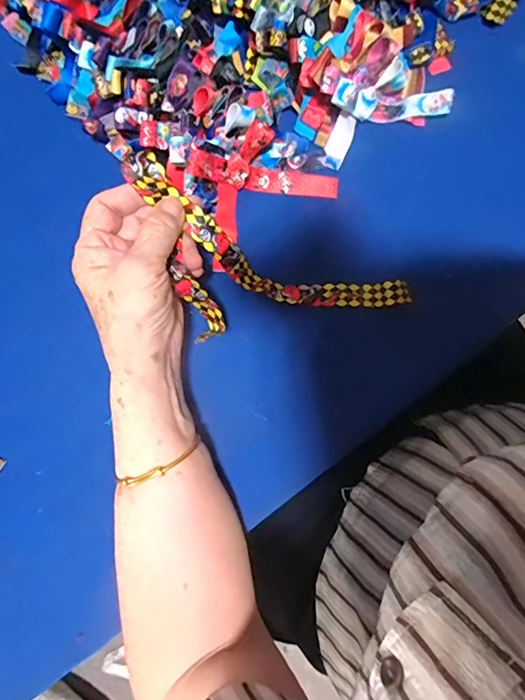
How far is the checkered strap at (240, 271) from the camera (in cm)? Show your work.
Edges: (123, 158), (407, 305)
Physical size ~ 25.2 cm
Size in pixels = sqrt((407 - 123)**2 + (305 - 158)**2) = 320 px
Focal length ~ 460 px
Distance from the camera = focal length * physical size / size in pixels = 460 * 25.2 / 320 = 36.2 cm
